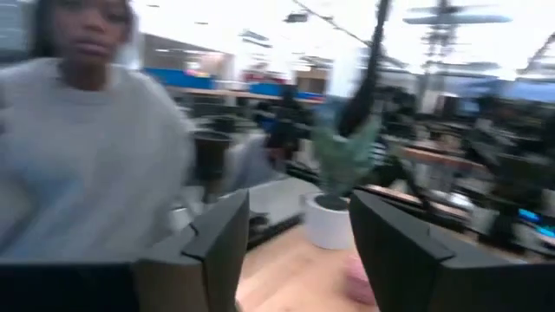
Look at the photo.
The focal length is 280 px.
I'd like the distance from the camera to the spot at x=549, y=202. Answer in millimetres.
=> Its depth is about 558 millimetres.
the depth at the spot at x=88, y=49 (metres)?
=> Its depth is about 0.513 metres.
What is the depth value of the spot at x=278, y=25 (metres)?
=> It's roughly 4.196 metres from the lens.
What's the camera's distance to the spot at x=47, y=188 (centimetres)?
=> Around 49.2 centimetres.
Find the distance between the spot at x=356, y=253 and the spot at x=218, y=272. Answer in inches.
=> Close to 19.3 inches.
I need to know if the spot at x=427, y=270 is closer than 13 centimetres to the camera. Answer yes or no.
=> Yes.
